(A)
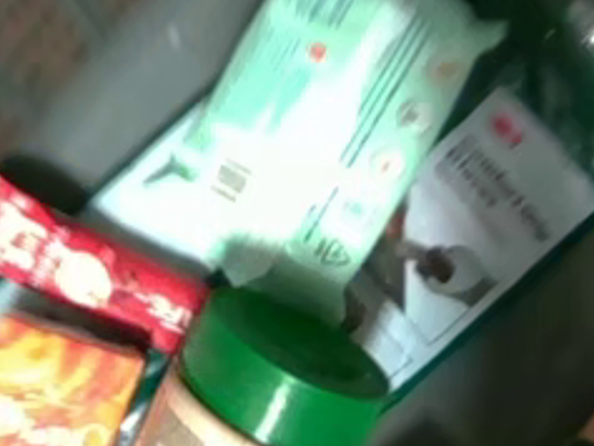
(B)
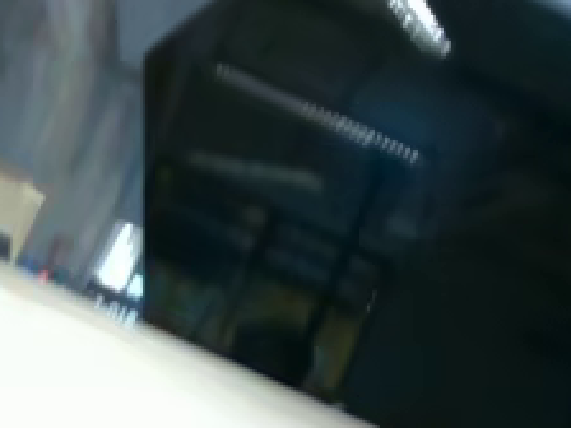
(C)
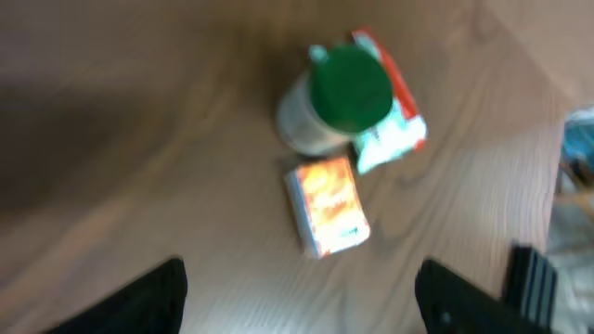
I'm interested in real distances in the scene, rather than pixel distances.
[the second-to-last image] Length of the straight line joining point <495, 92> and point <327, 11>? I get 6.4 in.
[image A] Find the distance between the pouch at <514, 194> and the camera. The pouch at <514, 194> sits about 12.7 in away.
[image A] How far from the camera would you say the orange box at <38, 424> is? The orange box at <38, 424> sits about 10.5 in away.
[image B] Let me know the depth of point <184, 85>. Depth: 28.1 in.
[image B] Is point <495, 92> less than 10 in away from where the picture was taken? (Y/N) N
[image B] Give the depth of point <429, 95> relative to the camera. About 29.3 in from the camera.
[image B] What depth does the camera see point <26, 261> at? I'd estimate 26.0 in.
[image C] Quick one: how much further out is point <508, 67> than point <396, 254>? 7.4 in farther.
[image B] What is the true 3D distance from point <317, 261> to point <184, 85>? Roughly 7.4 in.
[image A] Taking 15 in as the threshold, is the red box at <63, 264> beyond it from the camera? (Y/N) N
